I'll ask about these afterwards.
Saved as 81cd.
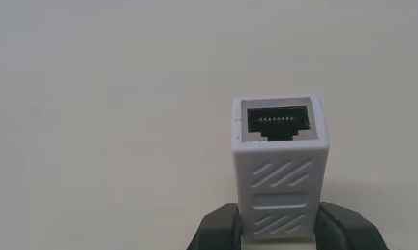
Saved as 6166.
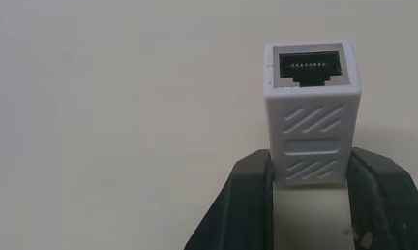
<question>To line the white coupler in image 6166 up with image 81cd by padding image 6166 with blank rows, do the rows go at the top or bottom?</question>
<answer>Top</answer>
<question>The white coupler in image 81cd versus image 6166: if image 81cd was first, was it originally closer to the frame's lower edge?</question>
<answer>Yes</answer>
